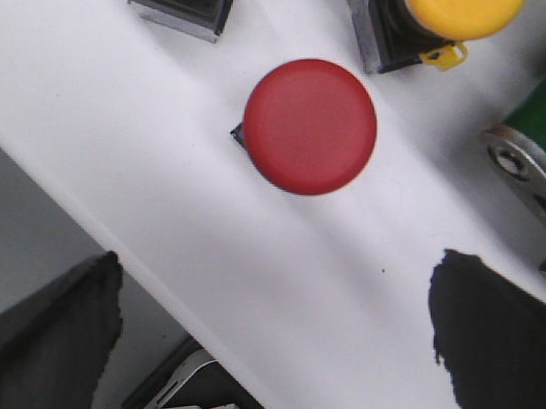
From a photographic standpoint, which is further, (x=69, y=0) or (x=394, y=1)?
(x=69, y=0)

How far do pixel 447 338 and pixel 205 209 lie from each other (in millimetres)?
124

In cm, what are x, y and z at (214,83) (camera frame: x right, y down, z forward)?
(-2.4, -5.1, 21.1)

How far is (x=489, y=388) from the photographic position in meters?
0.094

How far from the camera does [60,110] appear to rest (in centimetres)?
20.5

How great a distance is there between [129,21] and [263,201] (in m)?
0.092

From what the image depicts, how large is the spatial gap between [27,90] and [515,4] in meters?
0.179

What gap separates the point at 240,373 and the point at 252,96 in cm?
13.0

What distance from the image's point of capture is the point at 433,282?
12.3 centimetres

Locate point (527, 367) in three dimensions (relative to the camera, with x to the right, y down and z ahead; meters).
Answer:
(0.040, 0.026, 0.082)

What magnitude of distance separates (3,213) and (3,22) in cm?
83.3

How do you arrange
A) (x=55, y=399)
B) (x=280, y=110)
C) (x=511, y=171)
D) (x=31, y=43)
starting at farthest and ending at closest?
(x=31, y=43) > (x=511, y=171) > (x=280, y=110) > (x=55, y=399)

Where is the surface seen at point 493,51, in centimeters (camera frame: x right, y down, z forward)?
(9.7, -6.7, 22.0)

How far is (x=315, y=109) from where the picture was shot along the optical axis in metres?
0.140

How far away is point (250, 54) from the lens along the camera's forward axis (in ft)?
0.694

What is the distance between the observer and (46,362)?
0.278 feet

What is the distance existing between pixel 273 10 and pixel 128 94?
0.229 ft

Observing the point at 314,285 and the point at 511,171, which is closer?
the point at 511,171

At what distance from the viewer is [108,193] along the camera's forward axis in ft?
0.688

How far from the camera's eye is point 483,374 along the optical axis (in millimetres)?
97

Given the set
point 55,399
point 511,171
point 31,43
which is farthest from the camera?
point 31,43

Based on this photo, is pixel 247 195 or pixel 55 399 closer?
pixel 55 399

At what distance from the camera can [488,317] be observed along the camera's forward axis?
0.315 feet
